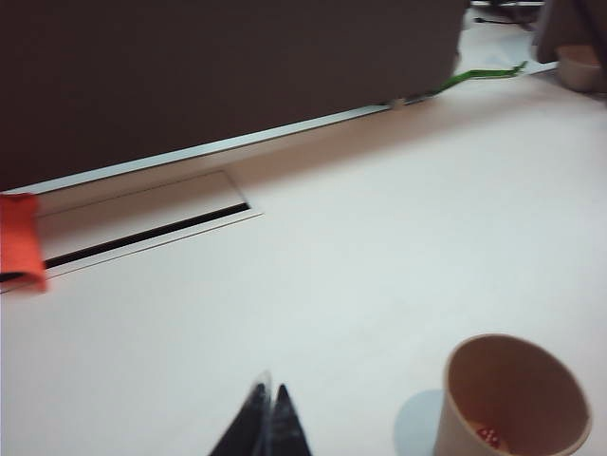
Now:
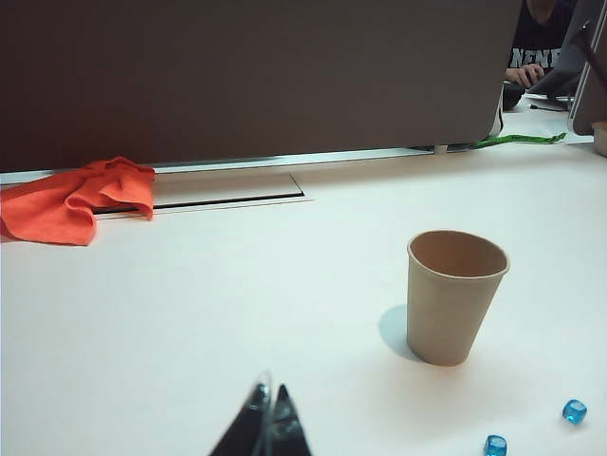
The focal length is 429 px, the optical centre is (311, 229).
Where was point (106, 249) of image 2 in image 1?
out of view
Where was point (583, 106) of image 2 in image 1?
[550, 31]
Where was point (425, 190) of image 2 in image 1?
[394, 174]
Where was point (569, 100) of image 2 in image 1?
[516, 7]
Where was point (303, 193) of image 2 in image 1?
[246, 203]
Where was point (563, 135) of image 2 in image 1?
[524, 64]
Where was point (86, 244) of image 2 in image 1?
out of view
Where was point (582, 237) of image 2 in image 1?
[583, 226]
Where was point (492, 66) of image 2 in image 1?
out of view
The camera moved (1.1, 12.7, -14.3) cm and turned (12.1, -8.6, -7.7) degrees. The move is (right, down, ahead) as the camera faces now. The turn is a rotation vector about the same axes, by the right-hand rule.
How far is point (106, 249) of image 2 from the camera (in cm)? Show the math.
Match in image 1: out of view, so can't triangulate
Depth by eye ≈ 49.5 cm
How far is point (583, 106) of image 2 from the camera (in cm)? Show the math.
Match in image 1: (550, 31)
Lens distortion: small
Without the rotation = (550, 31) rotated by (-12.1, 8.6, 7.7) degrees = (643, 156)
Parallax in x = 643 − 583 = 60 px
Pixels from centre = 643 − 311 = 332 px
Depth = (focal length × move right − pixels from centre × move ahead) ÷ parallax = (429 × 1.1 − 332 × (-14.3)) ÷ 60 = (471.9 − (-4747.6)) ÷ 60 = 5219.5 ÷ 60 = 87.0 cm
